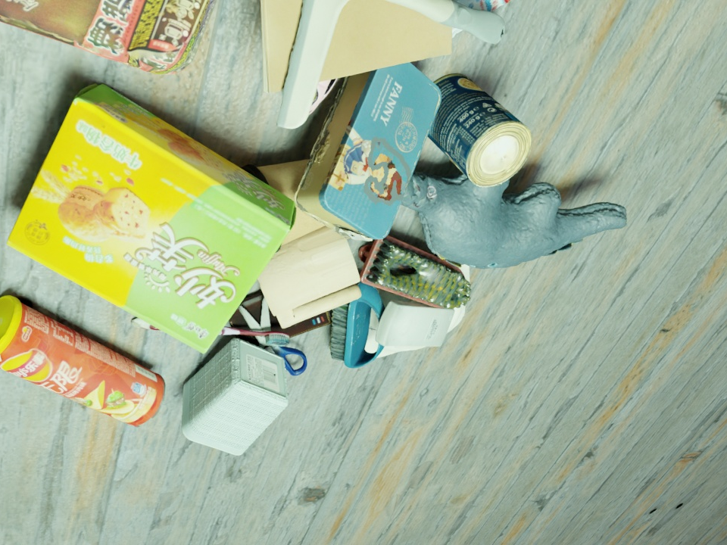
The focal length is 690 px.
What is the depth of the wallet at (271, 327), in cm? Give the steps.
Edge pixels: (241, 303), (328, 325)
True size across the view ~ 11.1 cm
Size in the image = sqrt((328 - 241)**2 + (325 - 303)**2) = 90 px
Distance from the camera = focal length * true size / size in the image = 690 * 11.1 / 90 = 85.1 cm
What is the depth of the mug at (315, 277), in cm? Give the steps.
Edge pixels: (263, 294), (353, 256)
True size across the view ~ 11.0 cm
Size in the image = sqrt((353 - 263)**2 + (294 - 256)**2) = 98 px
Distance from the camera = focal length * true size / size in the image = 690 * 11.0 / 98 = 77.4 cm
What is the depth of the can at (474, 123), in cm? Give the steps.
Edge pixels: (434, 81), (526, 159)
True size across the view ~ 12.5 cm
Size in the image = sqrt((526 - 434)**2 + (159 - 81)**2) = 121 px
Distance from the camera = focal length * true size / size in the image = 690 * 12.5 / 121 = 71.3 cm
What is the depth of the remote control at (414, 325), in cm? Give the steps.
Edge pixels: (378, 323), (448, 331)
True size across the view ~ 8.8 cm
Size in the image = sqrt((448 - 378)**2 + (331 - 323)**2) = 70 px
Distance from the camera = focal length * true size / size in the image = 690 * 8.8 / 70 = 86.7 cm
